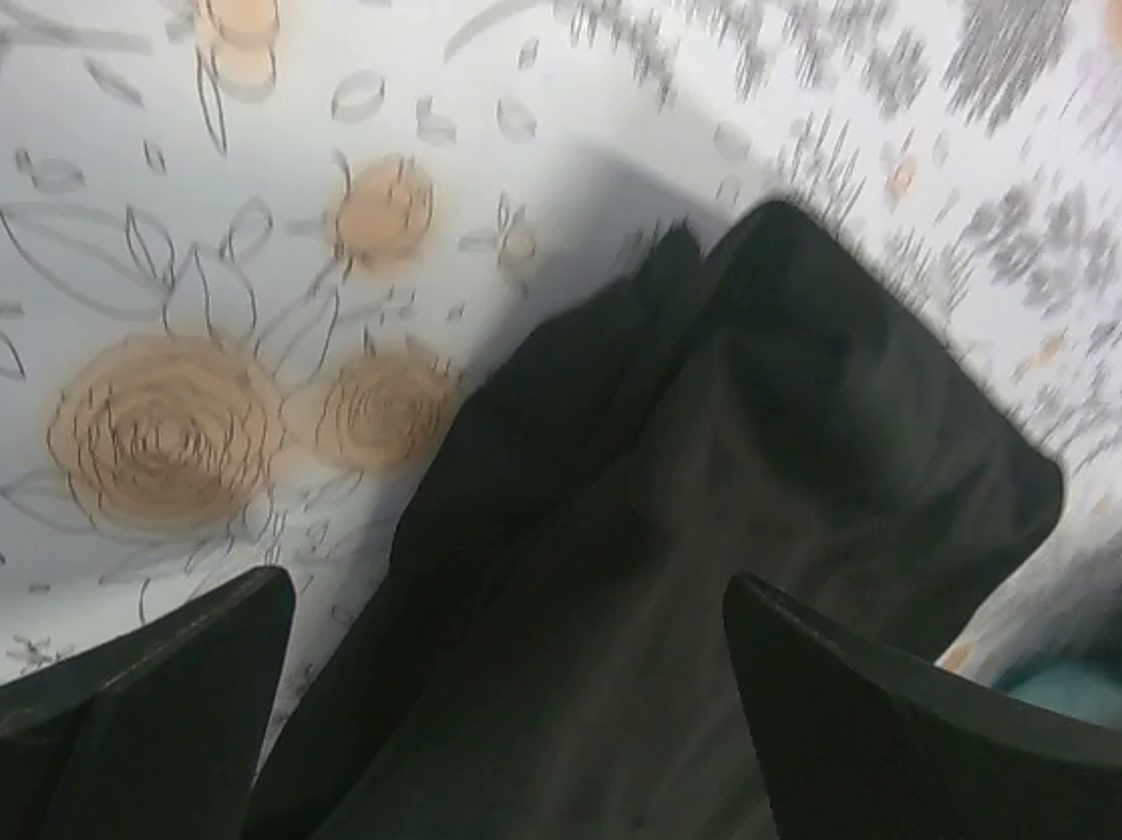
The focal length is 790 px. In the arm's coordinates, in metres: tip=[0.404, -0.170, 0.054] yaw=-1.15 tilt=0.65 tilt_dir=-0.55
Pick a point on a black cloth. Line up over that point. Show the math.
Black cloth: at (513, 764)
Where the gripper would land: (445, 528)
Error right in the image ≈ 0.005 m
Error up in the image ≈ -0.054 m
Image right, in the arm's axes = (cos(yaw), sin(yaw)) = (cos(-1.15), sin(-1.15)) = (0.408, -0.913)
Image up, in the arm's axes = (-sin(yaw), cos(yaw)) = (0.913, 0.408)
Move = error right × image right + error up × image up = 0.005 × (0.408, -0.913) + (-0.054) × (0.913, 0.408) = (-0.047, -0.027) m
Target = tip + move = (0.404, -0.170) + (-0.047, -0.027) = (0.357, -0.197) m
Length of the move = √((-0.047)² + (-0.027)²) = 0.054 m
Lined up already (within 0.02 m)? 0.054 ≥ 0.02, so no
